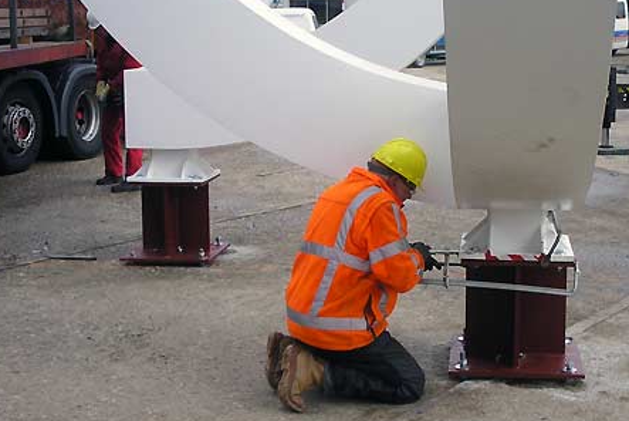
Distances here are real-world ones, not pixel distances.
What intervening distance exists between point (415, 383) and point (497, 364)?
52cm

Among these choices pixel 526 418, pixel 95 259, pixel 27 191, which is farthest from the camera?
pixel 27 191

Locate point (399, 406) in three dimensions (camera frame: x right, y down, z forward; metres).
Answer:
(0.39, 0.88, 4.97)

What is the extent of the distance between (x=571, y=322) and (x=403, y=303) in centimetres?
100

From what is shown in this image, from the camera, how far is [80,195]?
10.4 m

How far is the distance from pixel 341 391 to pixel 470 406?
1.94ft

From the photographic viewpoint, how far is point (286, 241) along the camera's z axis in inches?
329

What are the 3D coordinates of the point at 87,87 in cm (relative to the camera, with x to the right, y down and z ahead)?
(-266, -144, 1283)

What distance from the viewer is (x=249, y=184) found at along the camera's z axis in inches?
435

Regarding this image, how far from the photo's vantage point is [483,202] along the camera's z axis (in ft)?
16.4

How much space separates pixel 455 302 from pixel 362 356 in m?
1.81

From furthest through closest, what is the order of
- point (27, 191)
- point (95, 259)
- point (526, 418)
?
point (27, 191), point (95, 259), point (526, 418)

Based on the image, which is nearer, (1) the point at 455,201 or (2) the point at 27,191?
(1) the point at 455,201

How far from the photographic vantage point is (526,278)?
5164 millimetres

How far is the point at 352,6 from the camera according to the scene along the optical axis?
750 cm

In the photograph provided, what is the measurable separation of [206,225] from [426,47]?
1.97m

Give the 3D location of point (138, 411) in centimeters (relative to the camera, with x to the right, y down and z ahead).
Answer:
(-78, 89, 494)

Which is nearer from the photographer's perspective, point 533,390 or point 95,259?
point 533,390

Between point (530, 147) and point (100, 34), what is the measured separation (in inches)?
271

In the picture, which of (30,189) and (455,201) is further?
(30,189)

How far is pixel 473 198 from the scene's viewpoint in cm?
494

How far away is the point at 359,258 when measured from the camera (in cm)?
475

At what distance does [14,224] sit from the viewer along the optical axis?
917 cm
